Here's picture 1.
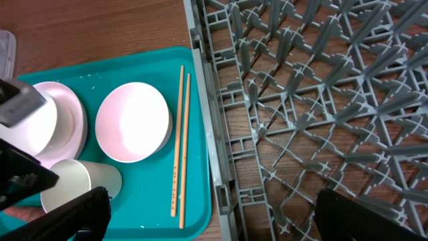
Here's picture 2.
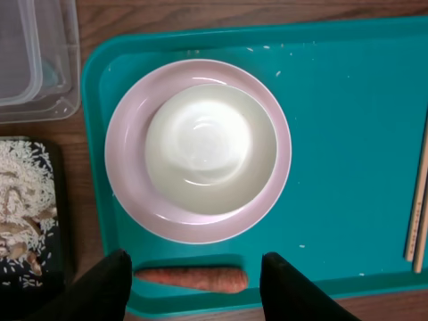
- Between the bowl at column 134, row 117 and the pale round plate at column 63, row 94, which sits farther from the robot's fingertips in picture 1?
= pale round plate
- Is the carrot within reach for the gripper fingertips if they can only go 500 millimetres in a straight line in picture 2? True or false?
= True
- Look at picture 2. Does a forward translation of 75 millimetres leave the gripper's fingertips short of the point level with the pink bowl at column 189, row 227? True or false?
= True
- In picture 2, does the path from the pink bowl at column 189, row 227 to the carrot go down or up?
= down
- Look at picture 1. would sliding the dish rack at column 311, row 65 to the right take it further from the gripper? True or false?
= True
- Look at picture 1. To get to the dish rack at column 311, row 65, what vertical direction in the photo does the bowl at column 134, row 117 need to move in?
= up
